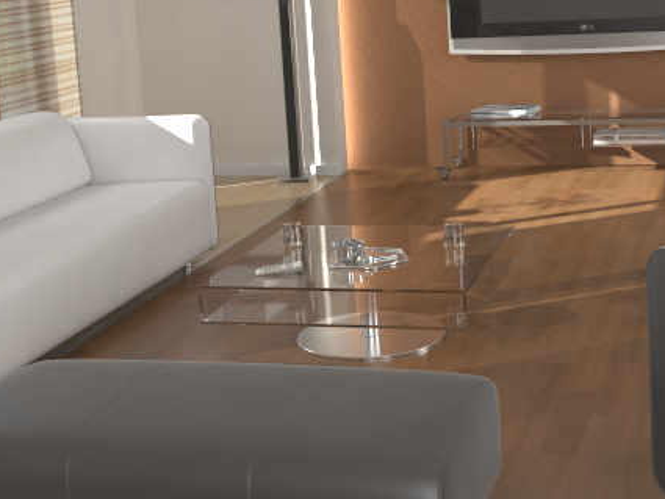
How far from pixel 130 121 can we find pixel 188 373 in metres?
2.80

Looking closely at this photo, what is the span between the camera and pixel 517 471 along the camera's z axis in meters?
3.69

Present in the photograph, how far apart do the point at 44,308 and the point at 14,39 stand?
8.65ft

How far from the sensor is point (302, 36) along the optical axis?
8036mm

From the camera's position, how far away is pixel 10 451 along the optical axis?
321 cm

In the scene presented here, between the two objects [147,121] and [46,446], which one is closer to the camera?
[46,446]

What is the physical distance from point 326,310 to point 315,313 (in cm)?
5

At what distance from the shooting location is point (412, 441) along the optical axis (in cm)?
302

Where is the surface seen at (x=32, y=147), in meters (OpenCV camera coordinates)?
(-1.26, -0.43, 5.85)

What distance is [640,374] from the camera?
14.3 ft

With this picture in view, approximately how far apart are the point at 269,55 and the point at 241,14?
0.29m

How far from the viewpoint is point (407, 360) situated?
15.3 ft

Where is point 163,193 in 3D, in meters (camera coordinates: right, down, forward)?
(-0.71, -0.24, 5.82)

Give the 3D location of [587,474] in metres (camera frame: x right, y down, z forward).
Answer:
(0.66, 0.58, 3.64)

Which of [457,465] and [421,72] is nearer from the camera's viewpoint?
[457,465]

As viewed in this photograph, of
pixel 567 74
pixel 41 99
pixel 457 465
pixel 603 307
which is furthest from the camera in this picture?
pixel 567 74

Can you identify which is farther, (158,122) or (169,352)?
(158,122)

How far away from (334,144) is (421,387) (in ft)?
16.1

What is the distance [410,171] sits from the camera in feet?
26.7

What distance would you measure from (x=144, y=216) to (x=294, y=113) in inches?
101

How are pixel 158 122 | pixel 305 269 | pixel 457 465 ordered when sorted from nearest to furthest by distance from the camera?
1. pixel 457 465
2. pixel 305 269
3. pixel 158 122

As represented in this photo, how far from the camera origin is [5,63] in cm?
689

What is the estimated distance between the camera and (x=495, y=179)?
772cm
